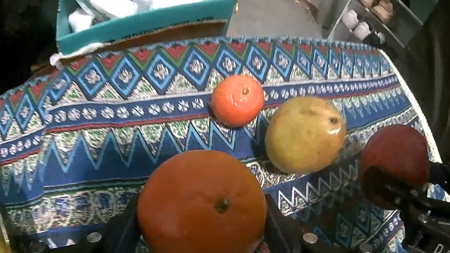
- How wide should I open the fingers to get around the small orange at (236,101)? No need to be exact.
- 5 centimeters
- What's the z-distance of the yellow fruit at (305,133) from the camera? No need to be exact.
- 13 centimeters
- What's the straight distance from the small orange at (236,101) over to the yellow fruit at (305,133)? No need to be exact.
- 6 centimeters
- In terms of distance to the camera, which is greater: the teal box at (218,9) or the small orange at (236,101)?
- the teal box
